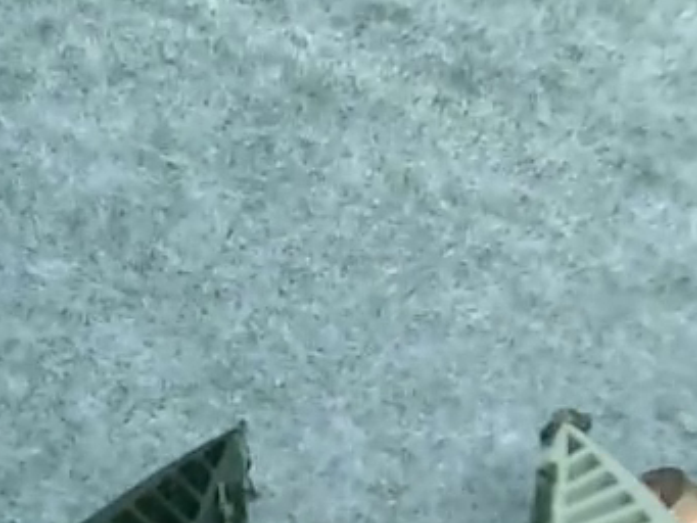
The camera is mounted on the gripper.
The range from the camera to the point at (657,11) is 148 mm.
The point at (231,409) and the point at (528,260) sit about 53 mm from each other.
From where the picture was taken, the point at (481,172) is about 148 mm away.
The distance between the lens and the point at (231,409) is 149 mm.
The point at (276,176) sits 148 mm from the camera.
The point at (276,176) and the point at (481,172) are 32 mm apart.
